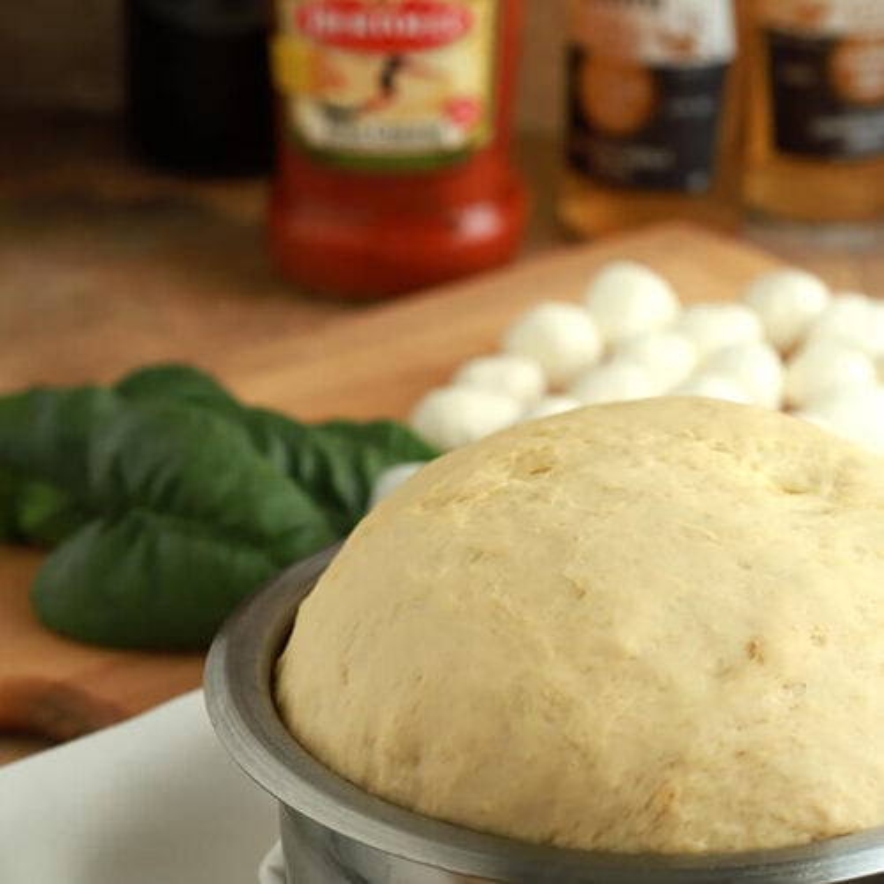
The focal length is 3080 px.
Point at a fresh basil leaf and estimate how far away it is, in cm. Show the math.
Location: (145, 582)
Edge pixels: (30, 594), (276, 571)
Span in pixels = √((276 - 30)² + (594 - 571)²) = 247 px
Actual span ≈ 5.2 cm
Depth = focal length · actual span / span in pixels = 3080 · 5.2 / 247 = 64.8 cm
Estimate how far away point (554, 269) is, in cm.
85.5
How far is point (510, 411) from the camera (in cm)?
73.9
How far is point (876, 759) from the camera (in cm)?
50.7
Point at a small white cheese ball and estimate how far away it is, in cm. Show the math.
Location: (462, 416)
Edge pixels: (409, 423), (522, 407)
Span in pixels = √((522 - 409)² + (423 - 407)²) = 114 px
Actual span ≈ 2.7 cm
Depth = focal length · actual span / span in pixels = 3080 · 2.7 / 114 = 72.9 cm
